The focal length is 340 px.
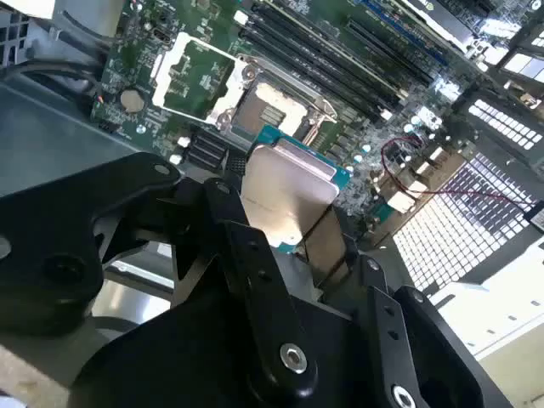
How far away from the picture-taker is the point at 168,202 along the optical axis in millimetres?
99

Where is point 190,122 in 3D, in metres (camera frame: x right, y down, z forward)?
(-0.074, -0.074, 0.308)

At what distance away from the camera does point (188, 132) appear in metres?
0.302

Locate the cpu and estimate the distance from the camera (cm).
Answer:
(285, 191), 14.5 cm

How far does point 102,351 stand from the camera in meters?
0.057

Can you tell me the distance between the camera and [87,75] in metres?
0.295

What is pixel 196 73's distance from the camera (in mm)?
284

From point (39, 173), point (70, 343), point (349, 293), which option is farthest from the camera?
point (39, 173)

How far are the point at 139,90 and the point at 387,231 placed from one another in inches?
10.73

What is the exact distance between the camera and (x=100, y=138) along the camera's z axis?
300 mm

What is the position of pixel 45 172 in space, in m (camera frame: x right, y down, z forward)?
(-0.160, -0.022, 0.236)

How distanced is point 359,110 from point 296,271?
0.158 m

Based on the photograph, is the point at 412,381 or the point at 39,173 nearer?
the point at 412,381

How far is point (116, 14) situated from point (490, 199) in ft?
1.089

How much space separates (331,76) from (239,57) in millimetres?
78

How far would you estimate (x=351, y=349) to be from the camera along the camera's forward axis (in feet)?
0.259

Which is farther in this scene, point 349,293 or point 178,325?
point 349,293

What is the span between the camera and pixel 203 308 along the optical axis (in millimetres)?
72
